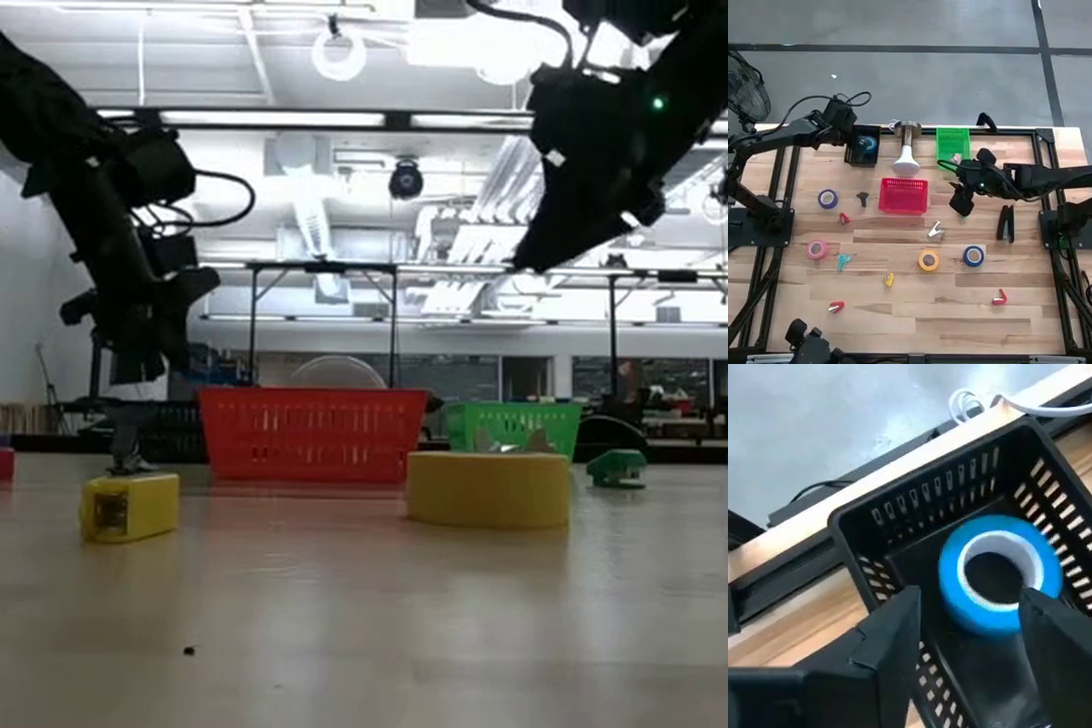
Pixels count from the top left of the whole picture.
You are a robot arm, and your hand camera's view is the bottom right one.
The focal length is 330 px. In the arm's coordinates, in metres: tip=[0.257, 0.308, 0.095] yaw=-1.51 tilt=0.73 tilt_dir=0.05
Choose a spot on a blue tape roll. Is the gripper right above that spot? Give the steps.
Blue tape roll: at (998, 572)
Where the gripper would land: (959, 637)
Error right in the image ≈ 0.024 m
Error up in the image ≈ 0.037 m
Image right, in the arm's axes = (cos(yaw), sin(yaw)) = (cos(-1.51), sin(-1.51)) = (0.061, -0.998)
Image up, in the arm's axes = (-sin(yaw), cos(yaw)) = (0.998, 0.061)
Move = error right * image right + error up * image up = 0.024 * (0.061, -0.998) + 0.037 * (0.998, 0.061) = (0.038, -0.022) m
New position = tip + move = (0.257, 0.308) + (0.038, -0.022) = (0.295, 0.286) m
Distance to move = sqrt(0.038^2 + (-0.022)^2) = 0.044 m
Lined up (within 0.02 m)? 0.044 >= 0.02, so no
